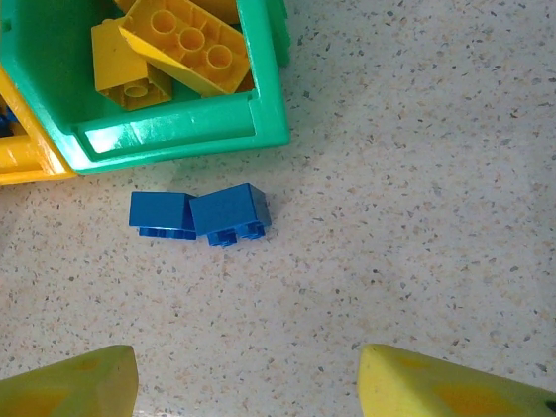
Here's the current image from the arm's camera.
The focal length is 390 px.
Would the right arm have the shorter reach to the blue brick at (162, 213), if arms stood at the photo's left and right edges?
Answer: No.
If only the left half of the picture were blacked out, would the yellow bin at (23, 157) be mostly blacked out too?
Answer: Yes.
